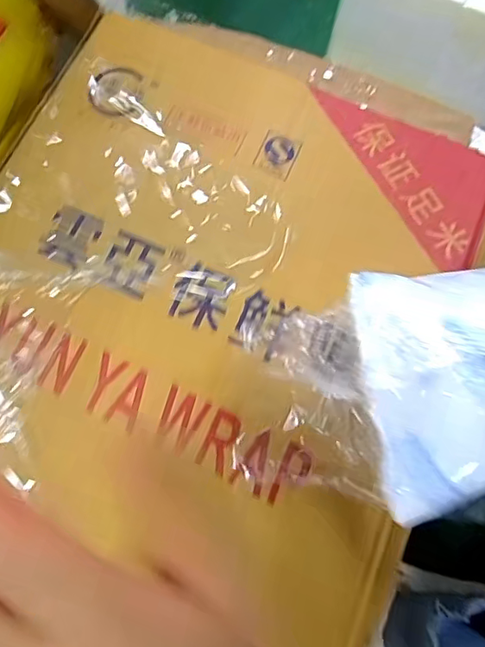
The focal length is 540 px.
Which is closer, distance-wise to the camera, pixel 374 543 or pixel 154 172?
pixel 374 543

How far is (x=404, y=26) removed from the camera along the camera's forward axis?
0.456 metres

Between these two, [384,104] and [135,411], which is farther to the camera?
[384,104]

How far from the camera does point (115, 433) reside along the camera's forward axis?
12.53 inches

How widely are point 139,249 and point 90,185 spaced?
0.197 feet

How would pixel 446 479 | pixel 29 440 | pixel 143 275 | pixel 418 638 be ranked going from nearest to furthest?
pixel 446 479 → pixel 29 440 → pixel 143 275 → pixel 418 638

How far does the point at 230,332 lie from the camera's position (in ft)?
1.125

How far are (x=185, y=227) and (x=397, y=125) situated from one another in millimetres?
172

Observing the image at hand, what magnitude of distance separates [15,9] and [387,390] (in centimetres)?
39.8

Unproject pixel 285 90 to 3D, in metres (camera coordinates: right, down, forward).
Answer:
(0.028, -0.174, 0.388)

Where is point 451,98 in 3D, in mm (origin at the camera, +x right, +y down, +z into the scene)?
(188, -211, 505)

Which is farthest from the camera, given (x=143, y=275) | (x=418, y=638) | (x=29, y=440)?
(x=418, y=638)

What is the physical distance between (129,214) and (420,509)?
0.783 feet

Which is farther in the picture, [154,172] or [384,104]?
[384,104]

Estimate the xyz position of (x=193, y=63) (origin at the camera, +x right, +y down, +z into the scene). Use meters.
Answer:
(-0.040, -0.201, 0.392)

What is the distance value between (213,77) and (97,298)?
0.627 ft

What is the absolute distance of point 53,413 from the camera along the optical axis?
31.7 centimetres

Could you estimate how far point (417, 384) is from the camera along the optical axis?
0.266 meters

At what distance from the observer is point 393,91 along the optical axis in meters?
0.422

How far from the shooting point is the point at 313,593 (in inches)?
11.24

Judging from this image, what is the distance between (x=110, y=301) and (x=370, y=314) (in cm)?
16.0

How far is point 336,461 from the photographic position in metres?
0.308

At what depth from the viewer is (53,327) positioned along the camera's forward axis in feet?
1.084
